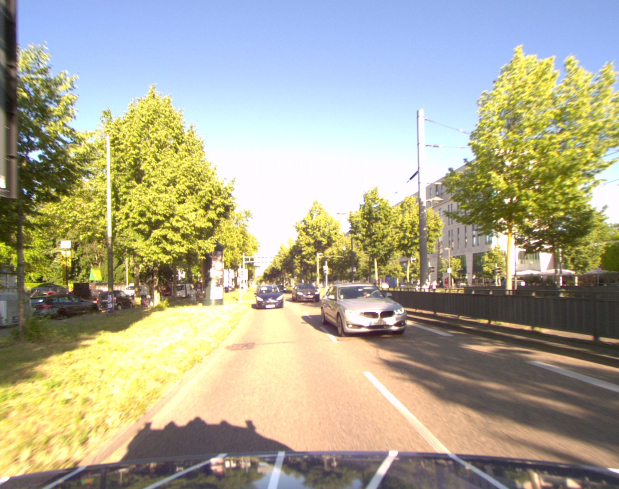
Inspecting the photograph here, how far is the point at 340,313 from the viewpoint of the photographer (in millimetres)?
10008

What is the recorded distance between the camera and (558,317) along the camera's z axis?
7.47 meters

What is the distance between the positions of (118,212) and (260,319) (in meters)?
9.56

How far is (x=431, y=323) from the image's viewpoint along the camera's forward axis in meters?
11.2

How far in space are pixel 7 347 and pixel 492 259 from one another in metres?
46.9

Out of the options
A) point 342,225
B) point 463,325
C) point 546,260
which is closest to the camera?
point 463,325

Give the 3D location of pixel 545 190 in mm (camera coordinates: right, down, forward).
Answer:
(5460, -1205, 8438)

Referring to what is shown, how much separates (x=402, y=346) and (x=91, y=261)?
60239mm

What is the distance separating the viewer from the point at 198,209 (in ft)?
58.2

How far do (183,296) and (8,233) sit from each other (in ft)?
103

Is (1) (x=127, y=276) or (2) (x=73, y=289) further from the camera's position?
(1) (x=127, y=276)

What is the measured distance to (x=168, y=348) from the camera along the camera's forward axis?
7.44 meters

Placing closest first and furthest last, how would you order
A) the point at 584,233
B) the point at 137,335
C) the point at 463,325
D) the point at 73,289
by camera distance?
the point at 137,335, the point at 463,325, the point at 584,233, the point at 73,289

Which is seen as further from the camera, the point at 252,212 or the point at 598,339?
the point at 252,212

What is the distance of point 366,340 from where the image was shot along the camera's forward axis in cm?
916

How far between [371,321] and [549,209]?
5227 mm

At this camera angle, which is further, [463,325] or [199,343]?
[463,325]

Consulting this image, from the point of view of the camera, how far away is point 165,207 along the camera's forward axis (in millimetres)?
14278

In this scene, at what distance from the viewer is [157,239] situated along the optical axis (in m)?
14.1

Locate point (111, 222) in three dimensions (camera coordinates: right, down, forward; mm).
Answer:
(-9761, -1111, 15789)

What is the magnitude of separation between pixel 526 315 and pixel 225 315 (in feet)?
38.9

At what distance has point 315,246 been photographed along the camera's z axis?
41.3m

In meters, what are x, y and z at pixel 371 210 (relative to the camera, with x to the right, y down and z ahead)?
(3.36, -1.83, 19.12)
